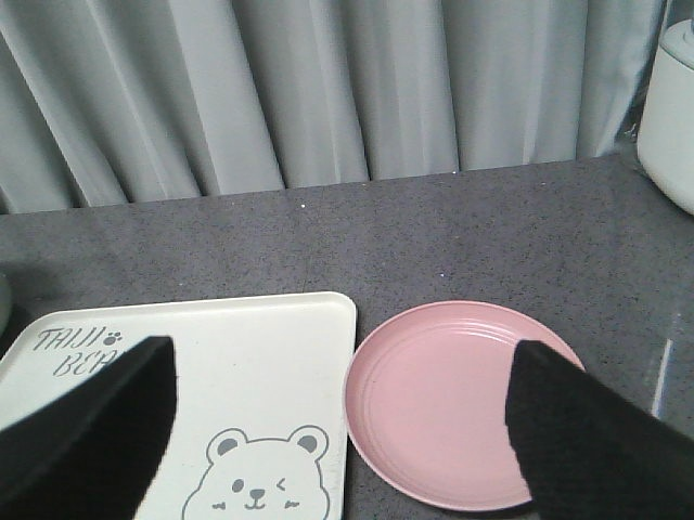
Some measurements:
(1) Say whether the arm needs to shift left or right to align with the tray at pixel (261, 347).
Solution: left
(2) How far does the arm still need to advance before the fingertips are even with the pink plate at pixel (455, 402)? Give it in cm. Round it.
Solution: 27 cm
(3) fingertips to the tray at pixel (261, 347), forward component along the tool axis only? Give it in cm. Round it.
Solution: 37 cm
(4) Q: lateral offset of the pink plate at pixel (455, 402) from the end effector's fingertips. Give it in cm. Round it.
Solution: right: 9 cm
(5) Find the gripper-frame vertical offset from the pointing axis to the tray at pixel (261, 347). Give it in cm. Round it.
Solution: down: 22 cm
